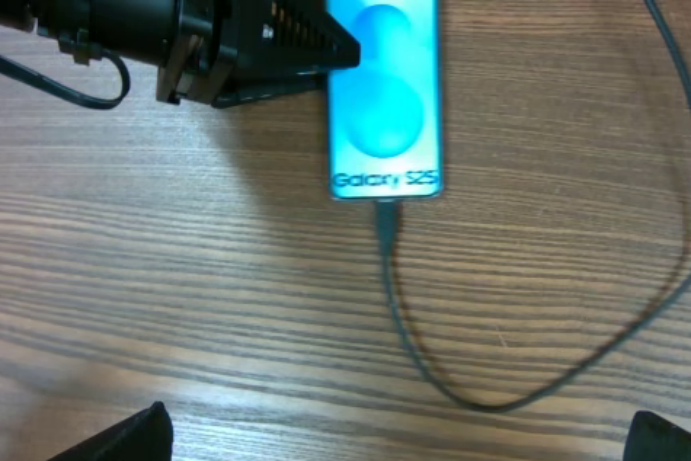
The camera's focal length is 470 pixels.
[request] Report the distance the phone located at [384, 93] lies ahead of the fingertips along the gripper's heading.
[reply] Roughly 232 millimetres.
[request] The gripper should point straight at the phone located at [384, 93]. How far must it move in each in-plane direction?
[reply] 10 millimetres to the left and 44 millimetres up.
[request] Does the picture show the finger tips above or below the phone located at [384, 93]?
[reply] Below.
